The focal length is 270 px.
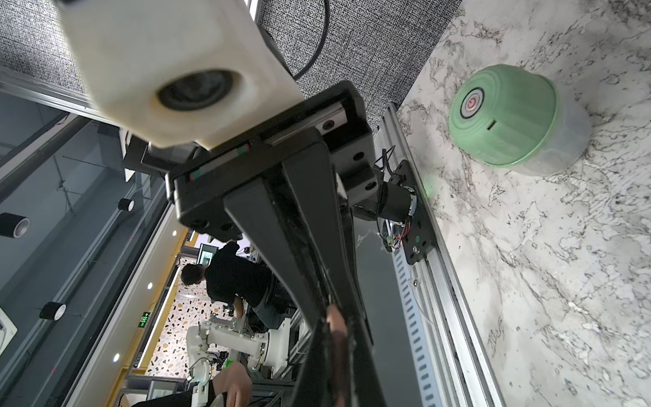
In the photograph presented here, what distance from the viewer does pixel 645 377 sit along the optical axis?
19.3cm

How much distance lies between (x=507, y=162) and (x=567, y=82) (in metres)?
0.129

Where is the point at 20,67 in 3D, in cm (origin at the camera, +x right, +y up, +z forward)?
(-73.9, 30.9, 67.4)

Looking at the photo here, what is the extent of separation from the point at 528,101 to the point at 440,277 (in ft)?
0.874

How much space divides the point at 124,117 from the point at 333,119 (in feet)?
0.298

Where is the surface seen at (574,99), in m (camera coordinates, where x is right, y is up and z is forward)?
(0.272, 0.105, 0.273)

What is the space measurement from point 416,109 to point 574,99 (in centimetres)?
34.1

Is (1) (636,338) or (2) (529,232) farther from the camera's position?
(2) (529,232)

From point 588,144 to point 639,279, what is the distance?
0.122m

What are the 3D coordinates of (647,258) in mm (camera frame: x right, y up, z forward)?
(251, -40, 201)

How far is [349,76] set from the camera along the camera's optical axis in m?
0.677

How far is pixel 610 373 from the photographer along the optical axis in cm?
21.1

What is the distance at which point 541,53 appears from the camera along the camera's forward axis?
0.321 meters

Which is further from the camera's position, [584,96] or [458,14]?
[458,14]

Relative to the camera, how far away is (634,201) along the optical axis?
0.699 ft

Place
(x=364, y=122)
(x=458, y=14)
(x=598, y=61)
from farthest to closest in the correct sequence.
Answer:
1. (x=458, y=14)
2. (x=598, y=61)
3. (x=364, y=122)

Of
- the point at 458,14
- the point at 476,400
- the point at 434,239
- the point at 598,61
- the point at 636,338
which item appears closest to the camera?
the point at 636,338

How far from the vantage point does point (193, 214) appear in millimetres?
130

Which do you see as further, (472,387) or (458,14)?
(458,14)

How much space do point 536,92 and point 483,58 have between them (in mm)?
243

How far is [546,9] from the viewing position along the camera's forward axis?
32.5cm

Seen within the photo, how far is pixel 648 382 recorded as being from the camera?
0.627 feet

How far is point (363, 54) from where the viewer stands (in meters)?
0.638
